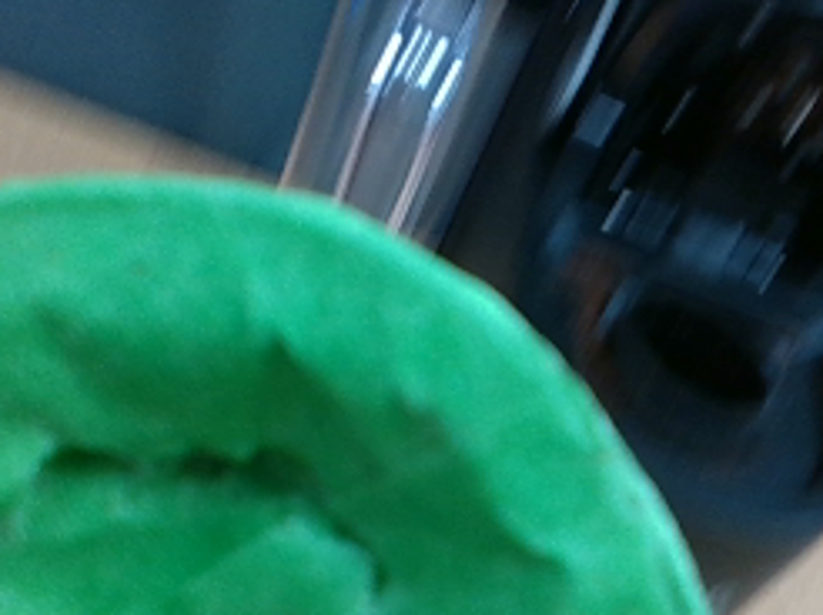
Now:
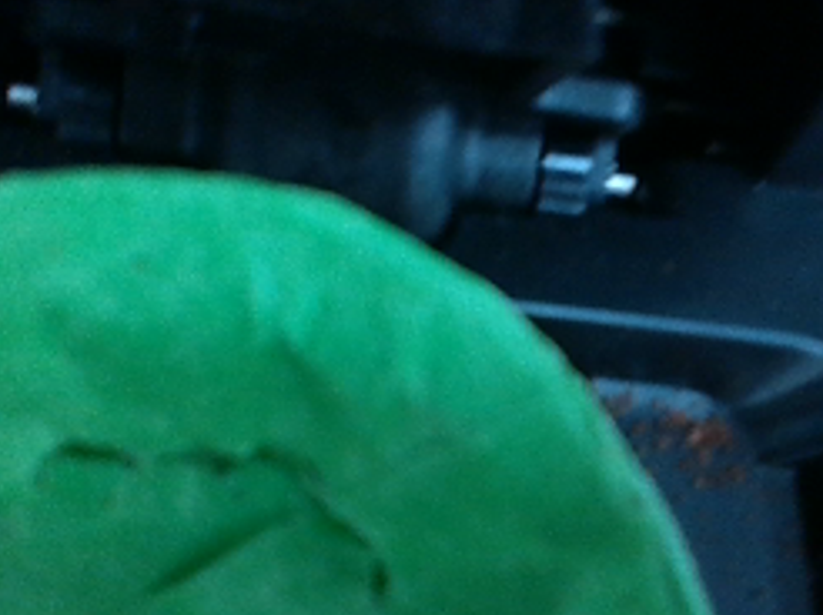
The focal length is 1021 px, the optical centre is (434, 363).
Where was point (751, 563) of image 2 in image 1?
[803, 378]
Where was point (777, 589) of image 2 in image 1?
[810, 385]
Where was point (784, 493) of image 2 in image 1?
[812, 365]
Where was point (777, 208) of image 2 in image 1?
[813, 291]
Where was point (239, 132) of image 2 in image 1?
[681, 234]
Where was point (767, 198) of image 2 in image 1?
[810, 288]
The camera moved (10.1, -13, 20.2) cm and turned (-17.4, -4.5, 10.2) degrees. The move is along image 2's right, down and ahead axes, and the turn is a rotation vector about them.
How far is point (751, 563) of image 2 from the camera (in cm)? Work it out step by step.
Match in image 1: (803, 378)
Lens distortion: small
Corrected for the turn = (803, 378) rotated by (17.4, 4.5, -10.2) degrees = (887, -25)
Shift in y = -25 - 563 = -588 px
Pixels from centre = -25 - 363 = -388 px
Depth = (focal length * move down - pixels from centre * move ahead) / shift = (1021 * (-13) - (-388) * 20.2) / (-588) = (-13273 - (-7837.6)) / (-588) = -5435.4 / (-588) = 9.2 cm
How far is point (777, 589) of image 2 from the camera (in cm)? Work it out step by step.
Match in image 1: (810, 385)
Lens distortion: small
Corrected for the turn = (810, 385) rotated by (17.4, 4.5, -10.2) degrees = (895, -19)
Shift in y = -19 - 589 = -608 px
Pixels from centre = -19 - 363 = -382 px
Depth = (focal length * move down - pixels from centre * move ahead) / shift = (1021 * (-13) - (-382) * 20.2) / (-608) = (-13273 - (-7716.4)) / (-608) = -5556.6 / (-608) = 9.1 cm
